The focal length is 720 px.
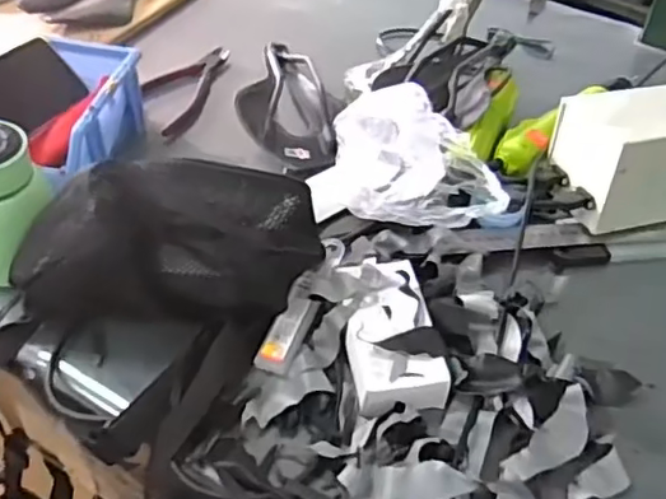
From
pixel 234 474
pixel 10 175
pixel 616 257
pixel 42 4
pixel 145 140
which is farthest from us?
pixel 42 4

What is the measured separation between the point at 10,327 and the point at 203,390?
0.556 feet

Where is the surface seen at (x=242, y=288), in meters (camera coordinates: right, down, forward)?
(-0.064, 0.028, 0.514)

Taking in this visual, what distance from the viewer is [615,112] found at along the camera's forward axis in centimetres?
61.3

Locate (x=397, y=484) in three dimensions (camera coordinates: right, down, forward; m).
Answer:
(0.042, 0.151, 0.464)

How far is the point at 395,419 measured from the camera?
488 mm

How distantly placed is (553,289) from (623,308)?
0.198 ft

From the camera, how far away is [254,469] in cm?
48.1

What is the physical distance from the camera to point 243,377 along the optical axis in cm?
53.5

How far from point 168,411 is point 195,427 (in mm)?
22

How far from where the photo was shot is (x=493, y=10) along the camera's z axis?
94.3 cm

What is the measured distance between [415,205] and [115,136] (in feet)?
1.024

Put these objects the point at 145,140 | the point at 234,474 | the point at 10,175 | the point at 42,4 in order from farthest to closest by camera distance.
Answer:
the point at 42,4 → the point at 145,140 → the point at 10,175 → the point at 234,474

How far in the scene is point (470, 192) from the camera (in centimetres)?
61.2

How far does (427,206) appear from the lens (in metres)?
0.575

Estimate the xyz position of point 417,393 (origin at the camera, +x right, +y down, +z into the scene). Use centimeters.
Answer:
(6.0, 10.4, 51.7)

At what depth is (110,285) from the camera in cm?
50.9

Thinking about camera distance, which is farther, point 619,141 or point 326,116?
point 326,116

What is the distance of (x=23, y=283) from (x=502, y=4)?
0.715 m

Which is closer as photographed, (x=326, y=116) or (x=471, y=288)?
(x=471, y=288)

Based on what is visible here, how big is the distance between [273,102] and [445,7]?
0.249 m

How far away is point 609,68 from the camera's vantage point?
2.954 ft
